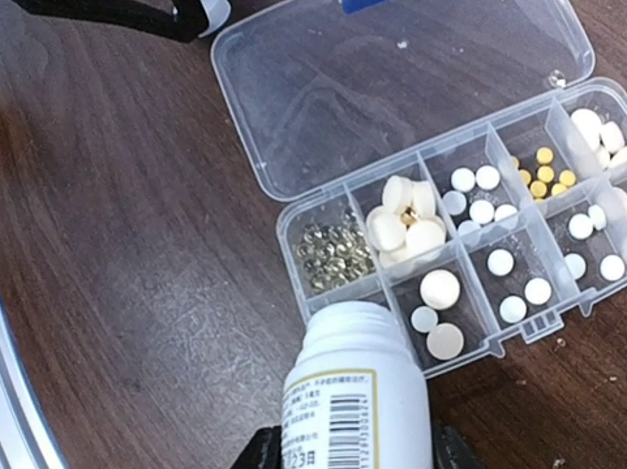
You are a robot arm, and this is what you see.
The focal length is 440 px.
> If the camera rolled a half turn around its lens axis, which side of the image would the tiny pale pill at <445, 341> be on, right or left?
Left.
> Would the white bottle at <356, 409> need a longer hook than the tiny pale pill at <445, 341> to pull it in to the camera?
No.
